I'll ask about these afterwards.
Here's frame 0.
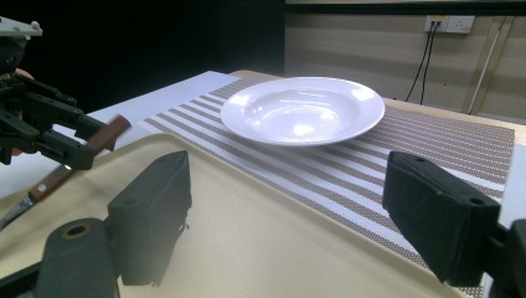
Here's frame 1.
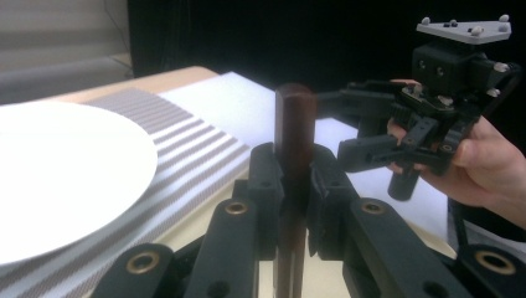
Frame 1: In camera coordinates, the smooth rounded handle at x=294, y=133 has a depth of 77mm.
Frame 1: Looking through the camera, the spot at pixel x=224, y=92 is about 543mm away.
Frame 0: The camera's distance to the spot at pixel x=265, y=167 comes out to 304mm.
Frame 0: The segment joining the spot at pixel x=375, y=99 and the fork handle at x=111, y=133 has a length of 306mm.
